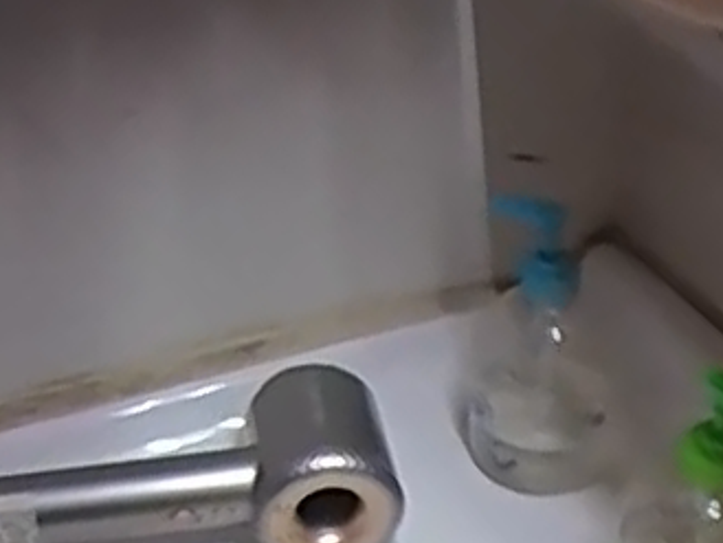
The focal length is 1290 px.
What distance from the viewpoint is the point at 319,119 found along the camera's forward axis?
72.8cm

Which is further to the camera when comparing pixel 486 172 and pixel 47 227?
pixel 486 172

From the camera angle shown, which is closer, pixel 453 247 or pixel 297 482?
pixel 297 482

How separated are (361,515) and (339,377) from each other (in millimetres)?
89

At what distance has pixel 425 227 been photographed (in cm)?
79.0

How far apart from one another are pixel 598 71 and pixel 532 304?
176 millimetres

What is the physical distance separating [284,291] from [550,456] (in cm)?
19.5

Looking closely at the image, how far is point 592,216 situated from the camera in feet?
2.687

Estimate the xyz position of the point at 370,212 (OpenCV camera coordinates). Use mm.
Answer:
(6, -36, 779)

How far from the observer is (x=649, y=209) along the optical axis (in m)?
0.768

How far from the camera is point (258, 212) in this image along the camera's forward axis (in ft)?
2.486

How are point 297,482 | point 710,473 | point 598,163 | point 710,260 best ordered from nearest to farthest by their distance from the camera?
point 710,473
point 297,482
point 710,260
point 598,163

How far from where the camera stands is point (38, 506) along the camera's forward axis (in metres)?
0.666

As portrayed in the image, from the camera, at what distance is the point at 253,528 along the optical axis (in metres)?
0.666

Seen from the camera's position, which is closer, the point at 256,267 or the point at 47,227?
the point at 47,227

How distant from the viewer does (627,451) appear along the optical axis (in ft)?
2.348

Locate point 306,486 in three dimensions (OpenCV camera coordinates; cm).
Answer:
(-2.7, 10.7, 64.9)

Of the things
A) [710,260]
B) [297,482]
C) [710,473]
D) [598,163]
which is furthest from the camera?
[598,163]

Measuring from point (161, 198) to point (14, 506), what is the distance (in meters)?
0.182

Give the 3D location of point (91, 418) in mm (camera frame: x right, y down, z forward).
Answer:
(-158, 86, 761)

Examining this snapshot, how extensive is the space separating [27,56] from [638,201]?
0.377 metres

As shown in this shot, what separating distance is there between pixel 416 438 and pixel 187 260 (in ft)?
0.555

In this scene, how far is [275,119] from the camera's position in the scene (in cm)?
71.8
